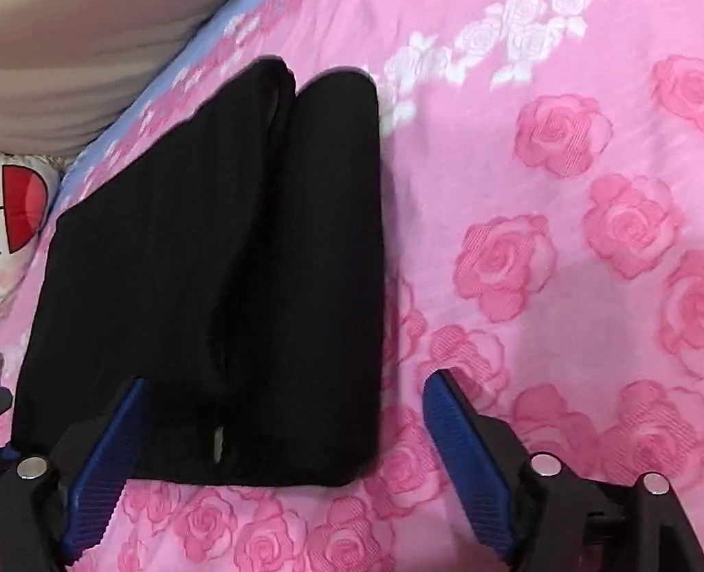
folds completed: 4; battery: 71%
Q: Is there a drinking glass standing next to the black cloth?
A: No, there is no drinking glass next to the black cloth.
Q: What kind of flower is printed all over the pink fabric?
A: Roses
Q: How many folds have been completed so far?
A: So far, 4 folds have been completed.
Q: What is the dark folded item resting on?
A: A pink bedsheet
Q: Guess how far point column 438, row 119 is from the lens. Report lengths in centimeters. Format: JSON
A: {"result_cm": 16.5}
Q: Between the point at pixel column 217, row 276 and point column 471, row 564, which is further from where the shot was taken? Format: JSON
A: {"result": "point at pixel column 217, row 276"}
